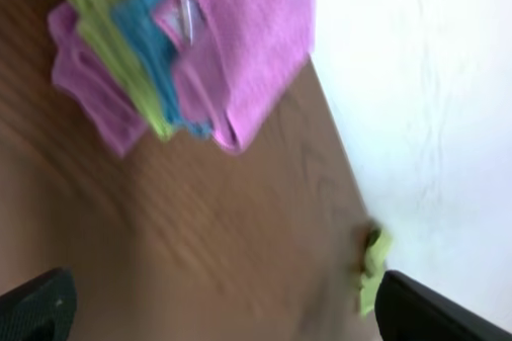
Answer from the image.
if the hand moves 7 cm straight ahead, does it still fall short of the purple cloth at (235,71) yep
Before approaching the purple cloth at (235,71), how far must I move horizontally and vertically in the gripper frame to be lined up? 0.7 cm to the right and 4.1 cm up
